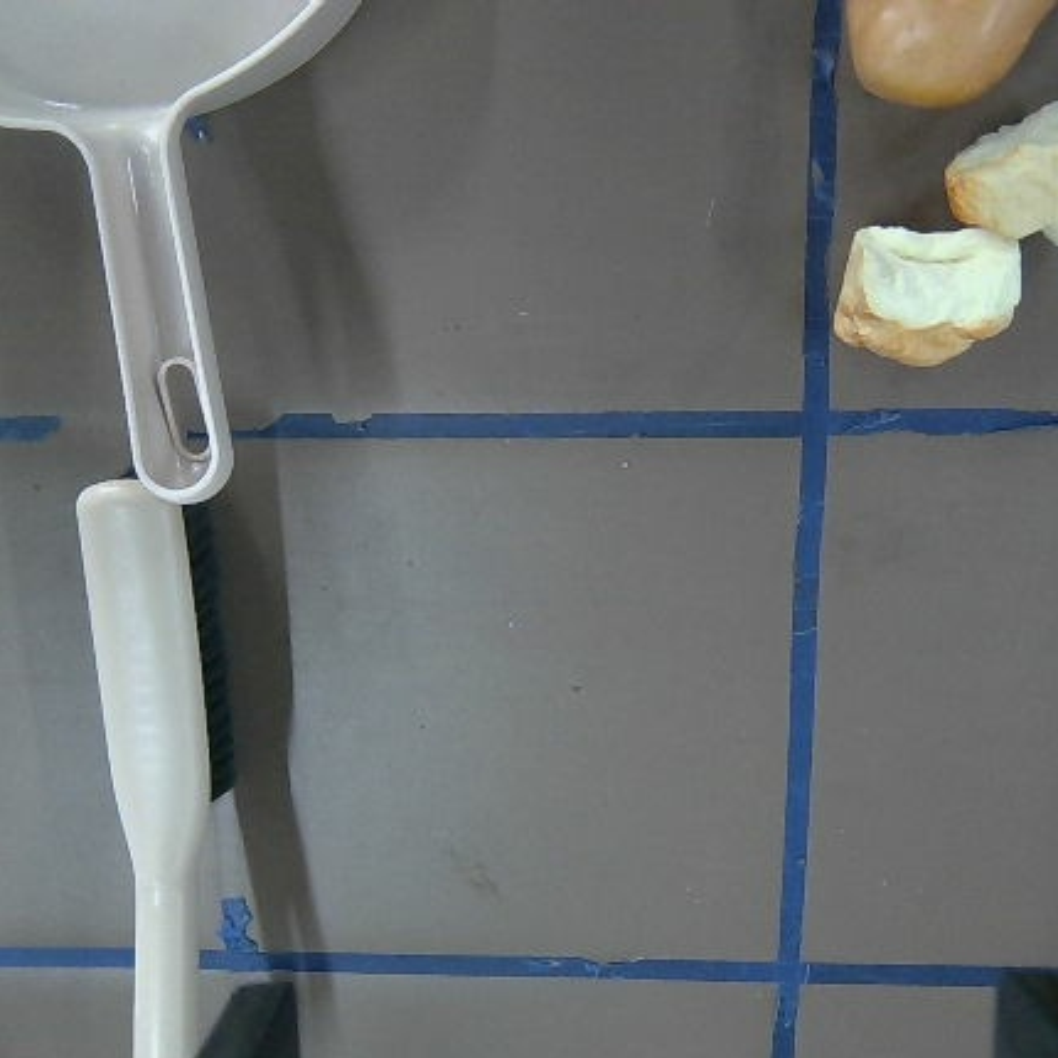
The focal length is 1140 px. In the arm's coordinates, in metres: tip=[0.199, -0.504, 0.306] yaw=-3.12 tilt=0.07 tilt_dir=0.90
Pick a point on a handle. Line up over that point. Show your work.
Handle: at (136, 161)
Spot straight below the gripper: (623, 612)
Error right in the image ≈ -0.153 m
Error up in the image ≈ 0.164 m
Image right, in the arm's axes = (cos(yaw), sin(yaw)) = (cos(-3.12), sin(-3.12)) = (-1.000, -0.022)
Image up, in the arm's axes = (-sin(yaw), cos(yaw)) = (0.022, -1.000)
Move = error right × image right + error up × image up = -0.153 × (-1.000, -0.022) + 0.164 × (0.022, -1.000) = (0.157, -0.161) m
Goal = tip + move = (0.199, -0.504) + (0.157, -0.161) = (0.356, -0.665) m
Length of the move = √(0.157² + (-0.161)²) = 0.225 m
Already lined up (within 0.02 m)? 0.225 ≥ 0.02, so no
